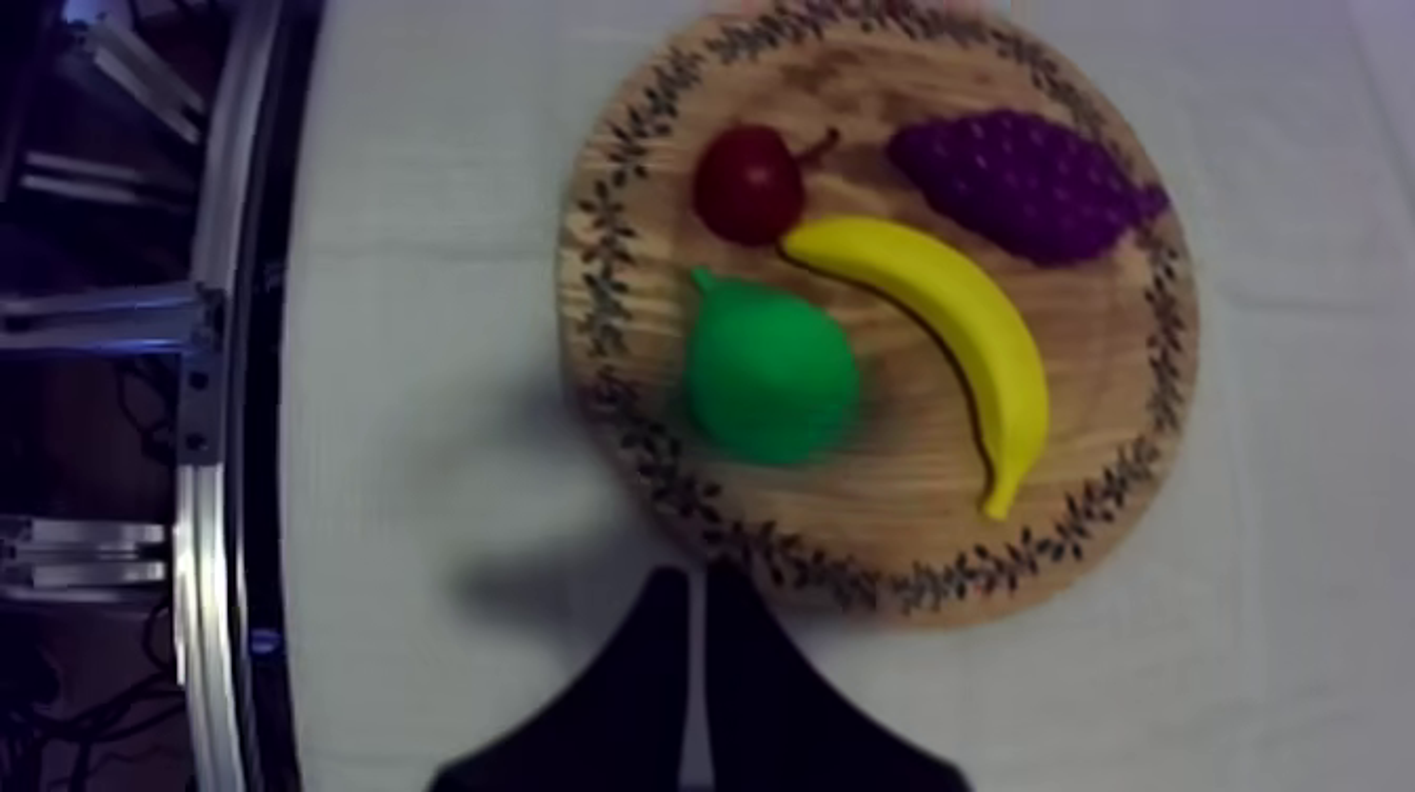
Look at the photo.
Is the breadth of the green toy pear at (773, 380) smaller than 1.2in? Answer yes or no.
no
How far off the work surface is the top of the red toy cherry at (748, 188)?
Measured up from the work surface, the highest point of the red toy cherry at (748, 188) is at 1.5in.
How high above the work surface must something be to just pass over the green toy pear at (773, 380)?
The top of the green toy pear at (773, 380) is 2.1in above the work surface.
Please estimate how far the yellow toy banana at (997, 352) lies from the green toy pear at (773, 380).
The green toy pear at (773, 380) lies at a distance from the yellow toy banana at (997, 352) of about 3.8in.
